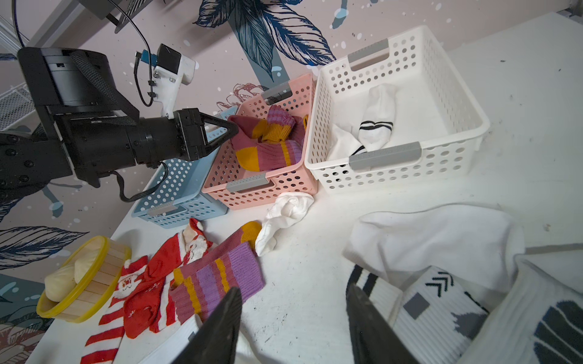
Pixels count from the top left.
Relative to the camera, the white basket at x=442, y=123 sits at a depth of thirty-three centimetres.
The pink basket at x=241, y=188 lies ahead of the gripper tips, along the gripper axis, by twenty-four centimetres.
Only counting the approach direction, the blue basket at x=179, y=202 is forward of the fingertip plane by twenty-six centimetres.
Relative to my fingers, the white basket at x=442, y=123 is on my right.
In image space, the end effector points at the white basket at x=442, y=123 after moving up.
